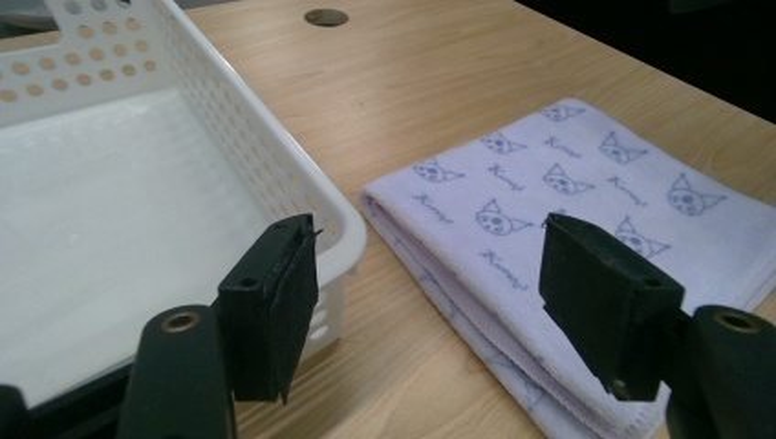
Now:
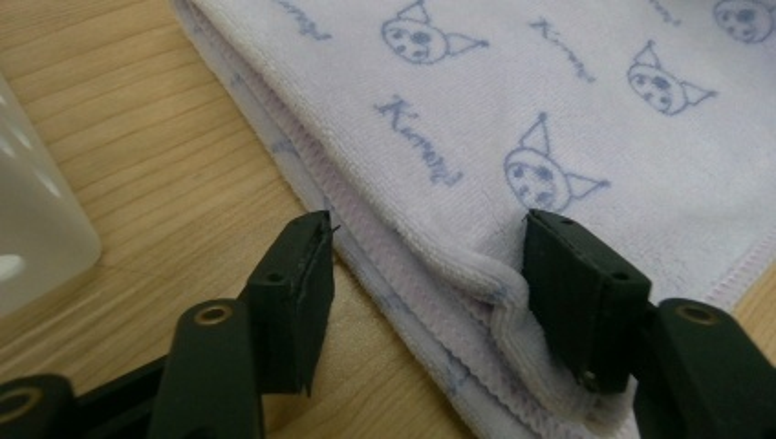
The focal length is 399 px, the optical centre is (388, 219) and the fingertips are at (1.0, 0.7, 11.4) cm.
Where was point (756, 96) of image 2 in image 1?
[695, 243]
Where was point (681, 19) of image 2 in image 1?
[647, 202]
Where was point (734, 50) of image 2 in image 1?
[683, 219]
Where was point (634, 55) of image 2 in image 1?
[618, 224]
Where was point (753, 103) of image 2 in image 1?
[694, 247]
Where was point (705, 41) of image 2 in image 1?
[664, 215]
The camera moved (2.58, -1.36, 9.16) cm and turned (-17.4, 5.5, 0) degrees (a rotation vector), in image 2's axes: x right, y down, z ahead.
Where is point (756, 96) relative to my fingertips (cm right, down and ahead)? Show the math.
Same point in image 1: (695, 243)
Lens distortion: small
Corrected for the turn = (695, 243) rotated by (17.4, -5.5, 0) degrees = (645, 122)
Disparity in x = 645 - 756 = -111 px
Pixels from centre = 645 - 388 = 257 px
Depth = (focal length * move right - pixels from centre * move ahead) / disparity = (399 * 2.58 - 257 * 9.16) / (-111) = (1029.42 - 2354.12) / (-111) = -1324.7 / (-111) = 11.9 cm
Right of the camera = (x - centre x) * depth / focal length = (756 - 388) * 11.9 / 399 = 11.0 cm
Down from the camera = (y - centre y) * depth / focal length = (96 - 219) * 11.9 / 399 = -3.7 cm
From the fingertips = (right, down, depth) - fingertips = (11.0, -3.7, 11.9) - (1.0, 0.7, 11.4) = (10.0, -4.4, 0.5) cm
If I closed now, would that point be between the fingertips? no
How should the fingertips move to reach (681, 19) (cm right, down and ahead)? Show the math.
Same point in image 1: (647, 202)
Lens distortion: small
Corrected for the turn = (647, 202) rotated by (17.4, -5.5, 0) degrees = (609, 80)
Disparity in x = 609 - 681 = -72 px
Pixels from centre = 609 - 388 = 221 px
Depth = (focal length * move right - pixels from centre * move ahead) / disparity = (399 * 2.58 - 221 * 9.16) / (-72) = (1029.42 - 2024.36) / (-72) = -994.94 / (-72) = 13.8 cm
Right of the camera: about 10.3 cm
Down from the camera: about -7.0 cm
From the fingertips = (right, down, depth) - fingertips = (10.3, -7.0, 13.8) - (1.0, 0.7, 11.4) = (9.3, -7.7, 2.4) cm
If I closed now, would that point be between the fingertips? no
